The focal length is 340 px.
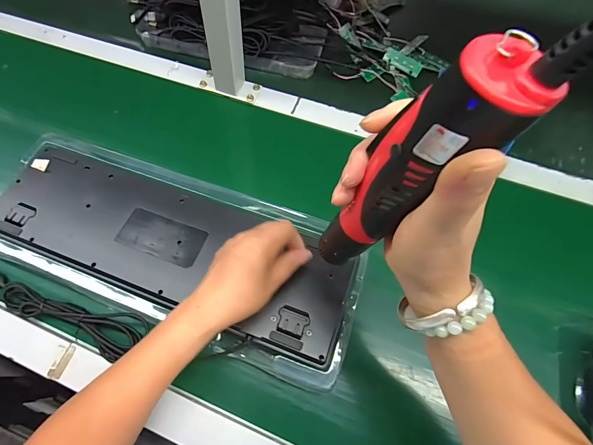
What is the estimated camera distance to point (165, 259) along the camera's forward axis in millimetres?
372

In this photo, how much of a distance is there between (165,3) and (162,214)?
400 mm

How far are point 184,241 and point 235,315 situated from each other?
0.438 feet

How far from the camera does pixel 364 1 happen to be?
2.081 ft

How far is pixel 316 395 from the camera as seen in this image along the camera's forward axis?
36.4 centimetres

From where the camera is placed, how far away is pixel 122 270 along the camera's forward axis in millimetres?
361

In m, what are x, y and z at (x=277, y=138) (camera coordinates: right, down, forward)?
(-0.042, -0.166, 0.675)

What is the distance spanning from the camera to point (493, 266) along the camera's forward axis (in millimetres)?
563

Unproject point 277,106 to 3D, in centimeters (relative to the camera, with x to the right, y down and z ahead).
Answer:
(-3.3, -18.1, 52.7)

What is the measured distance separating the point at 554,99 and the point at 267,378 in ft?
1.153

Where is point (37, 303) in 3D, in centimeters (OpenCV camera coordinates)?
(-30.1, 9.5, 36.1)

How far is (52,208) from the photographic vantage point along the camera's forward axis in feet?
1.280

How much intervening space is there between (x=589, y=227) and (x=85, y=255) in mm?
611

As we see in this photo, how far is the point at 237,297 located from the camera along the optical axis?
0.293 meters

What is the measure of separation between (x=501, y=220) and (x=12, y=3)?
4.610 feet

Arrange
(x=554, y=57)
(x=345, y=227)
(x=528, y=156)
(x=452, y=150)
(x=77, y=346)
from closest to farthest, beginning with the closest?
(x=554, y=57) < (x=452, y=150) < (x=345, y=227) < (x=77, y=346) < (x=528, y=156)

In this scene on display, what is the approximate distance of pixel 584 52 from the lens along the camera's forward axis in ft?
0.366

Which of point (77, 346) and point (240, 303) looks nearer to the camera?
point (240, 303)

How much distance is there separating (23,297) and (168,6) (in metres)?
0.507

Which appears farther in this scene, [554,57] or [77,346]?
[77,346]

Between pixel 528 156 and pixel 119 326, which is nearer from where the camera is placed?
pixel 119 326

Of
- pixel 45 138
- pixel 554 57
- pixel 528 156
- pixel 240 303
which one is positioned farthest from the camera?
pixel 528 156

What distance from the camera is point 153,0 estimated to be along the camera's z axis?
56.4 cm
